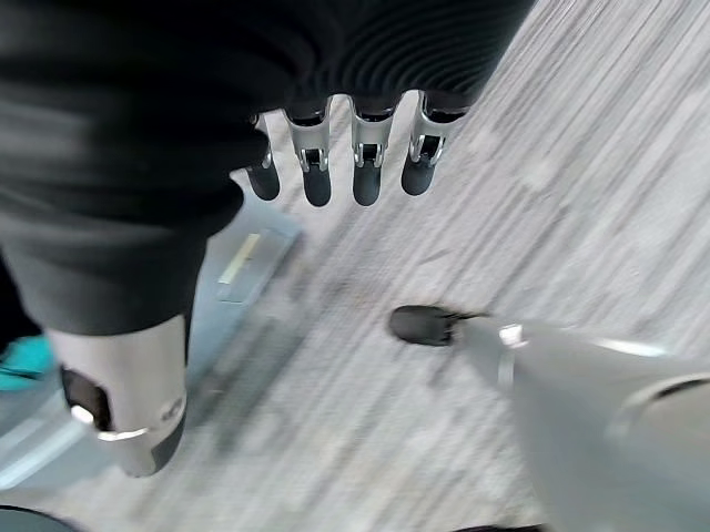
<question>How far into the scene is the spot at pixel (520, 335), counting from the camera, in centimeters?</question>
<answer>34.2</answer>
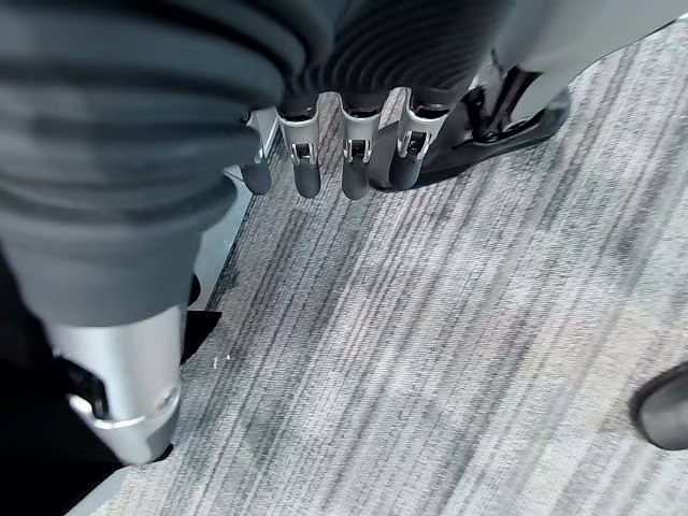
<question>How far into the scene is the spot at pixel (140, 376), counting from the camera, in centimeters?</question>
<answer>7.9</answer>
